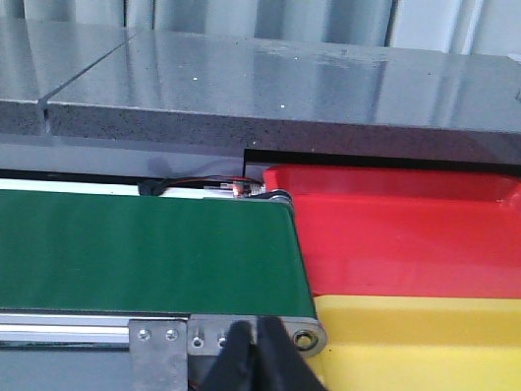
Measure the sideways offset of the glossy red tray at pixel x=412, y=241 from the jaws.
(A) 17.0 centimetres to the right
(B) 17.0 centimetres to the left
A

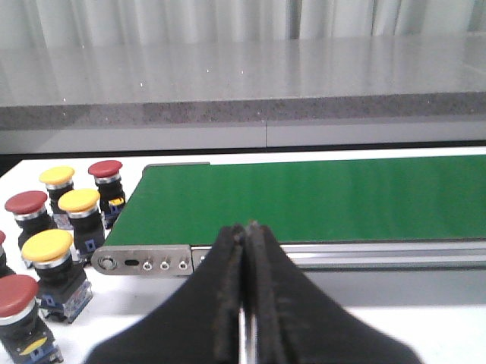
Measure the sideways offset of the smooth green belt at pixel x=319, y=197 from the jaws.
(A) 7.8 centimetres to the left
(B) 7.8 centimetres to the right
B

